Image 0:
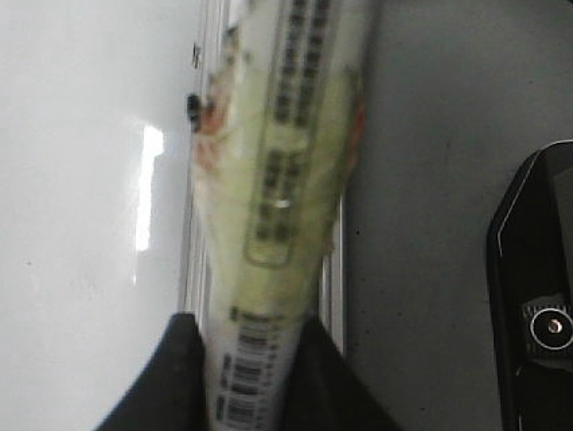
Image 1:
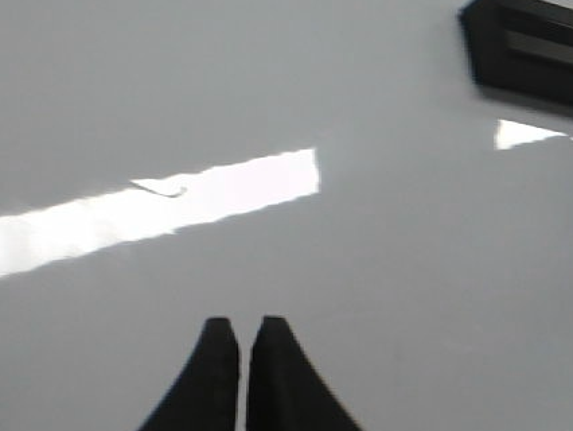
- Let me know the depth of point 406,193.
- Estimated at 29.6 cm.
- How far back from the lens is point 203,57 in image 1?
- 28.3 cm or so.
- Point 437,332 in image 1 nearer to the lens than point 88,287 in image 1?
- No.
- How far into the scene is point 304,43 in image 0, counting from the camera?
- Estimated at 6.8 cm.
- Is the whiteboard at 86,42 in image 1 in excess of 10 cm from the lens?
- Yes.
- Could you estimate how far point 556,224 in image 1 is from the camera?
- Maybe 32.1 cm.
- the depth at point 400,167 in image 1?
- The depth is 30.0 cm.
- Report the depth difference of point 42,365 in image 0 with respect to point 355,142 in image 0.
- 12.4 cm.
